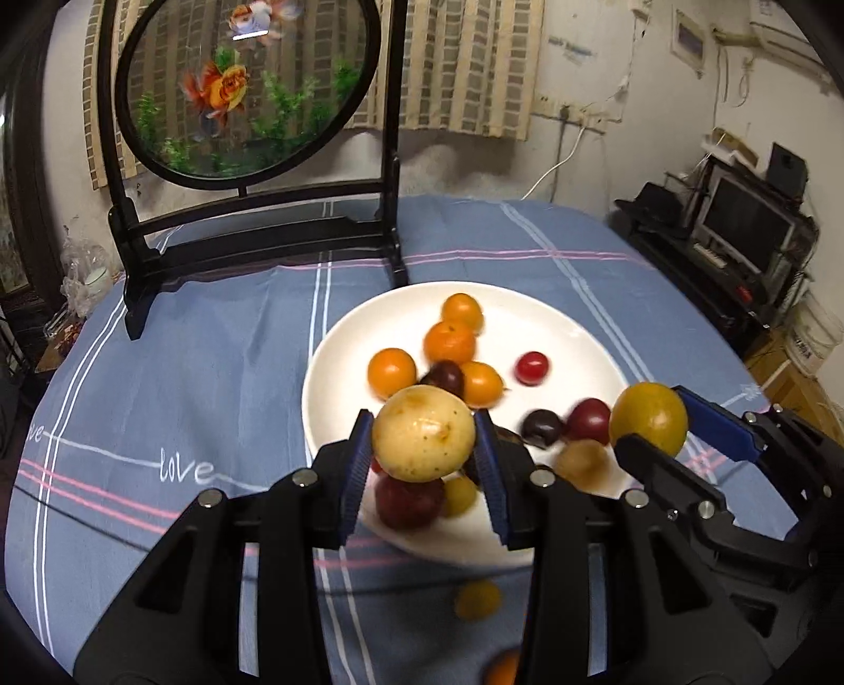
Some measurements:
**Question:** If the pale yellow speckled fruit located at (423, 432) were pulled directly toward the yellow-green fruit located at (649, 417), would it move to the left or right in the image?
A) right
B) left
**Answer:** A

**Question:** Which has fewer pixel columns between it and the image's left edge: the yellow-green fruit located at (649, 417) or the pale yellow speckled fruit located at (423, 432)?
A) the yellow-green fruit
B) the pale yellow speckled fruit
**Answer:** B

